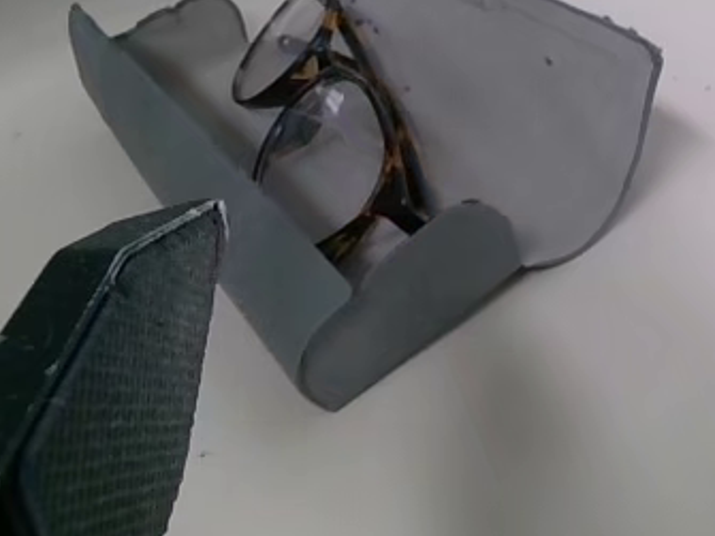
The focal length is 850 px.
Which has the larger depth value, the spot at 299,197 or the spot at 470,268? spot at 299,197
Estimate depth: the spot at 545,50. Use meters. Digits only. 0.213
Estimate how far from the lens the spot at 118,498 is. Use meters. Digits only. 0.074
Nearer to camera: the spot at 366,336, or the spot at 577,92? spot at 366,336
